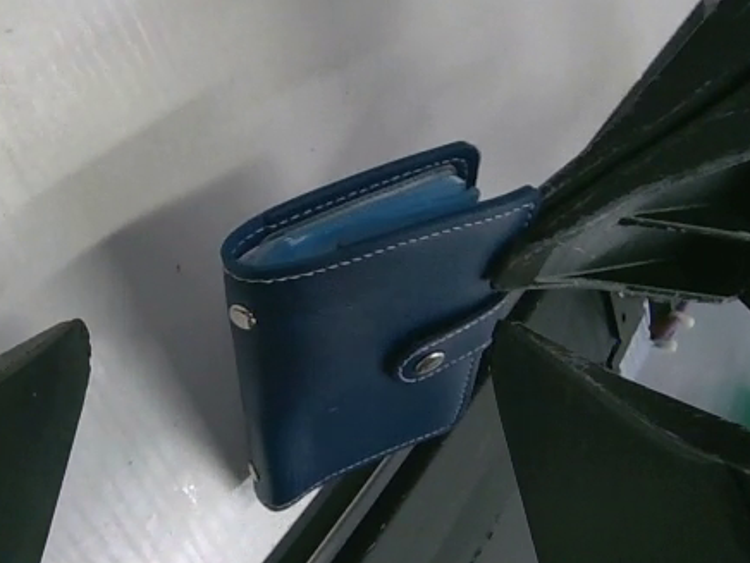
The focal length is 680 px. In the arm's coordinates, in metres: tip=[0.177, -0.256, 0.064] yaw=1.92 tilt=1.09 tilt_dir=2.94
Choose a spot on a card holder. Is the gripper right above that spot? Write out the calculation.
Card holder: pixel (351, 334)
Spot straight below the gripper: (248, 333)
Error right in the picture ~ 0.028 m
Error up in the picture ~ -0.003 m
Picture right, in the arm's axes = (cos(yaw), sin(yaw)) = (cos(1.92), sin(1.92)) = (-0.342, 0.940)
Picture up, in the arm's axes = (-sin(yaw), cos(yaw)) = (-0.940, -0.342)
Move = error right * picture right + error up * picture up = 0.028 * (-0.342, 0.940) + (-0.003) * (-0.940, -0.342) = (-0.007, 0.027) m
Target = tip + move = (0.177, -0.256) + (-0.007, 0.027) = (0.170, -0.229) m
Length of the move = sqrt((-0.007)**2 + 0.027**2) = 0.028 m
Lined up (within 0.02 m)? 0.028 >= 0.02, so no
